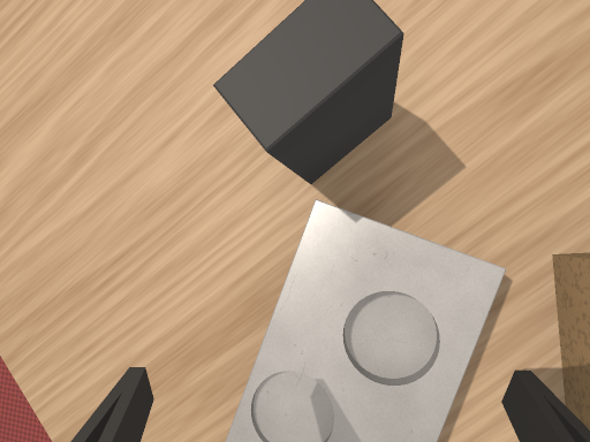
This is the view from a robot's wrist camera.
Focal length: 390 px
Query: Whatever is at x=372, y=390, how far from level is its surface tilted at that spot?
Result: ~0 degrees
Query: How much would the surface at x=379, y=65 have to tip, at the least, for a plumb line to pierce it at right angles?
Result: ~90 degrees
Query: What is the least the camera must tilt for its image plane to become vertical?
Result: ~79 degrees
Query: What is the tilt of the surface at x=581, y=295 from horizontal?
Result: ~90 degrees
